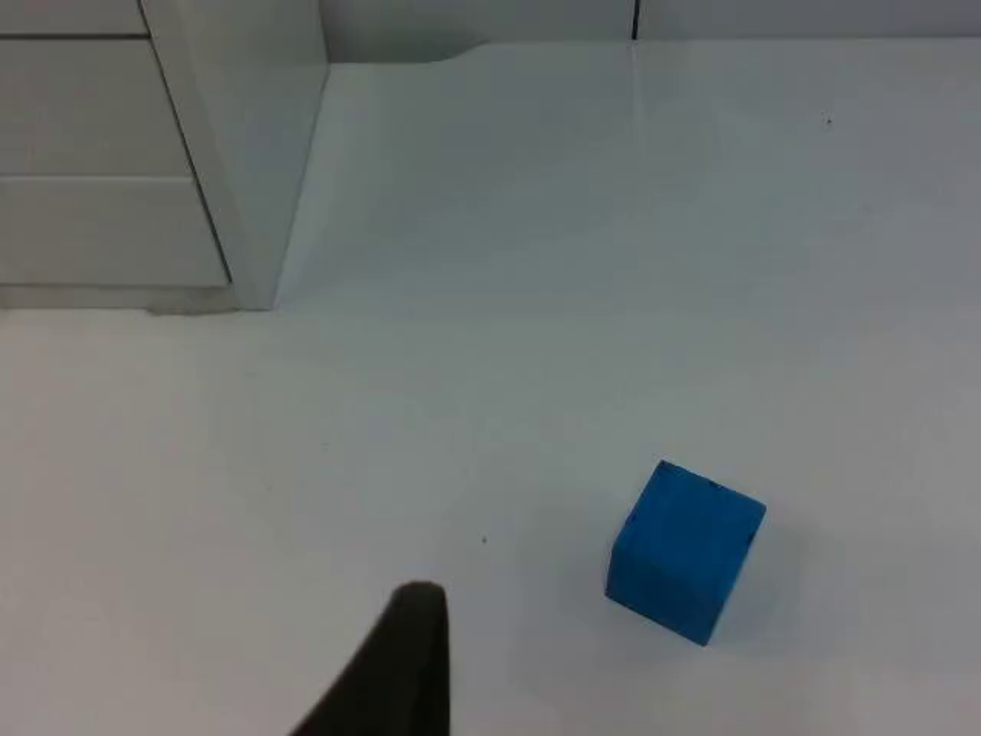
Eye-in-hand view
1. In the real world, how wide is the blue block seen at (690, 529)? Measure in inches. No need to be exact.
That'd be about 2 in.
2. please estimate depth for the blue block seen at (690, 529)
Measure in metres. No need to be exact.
Around 0.39 m.
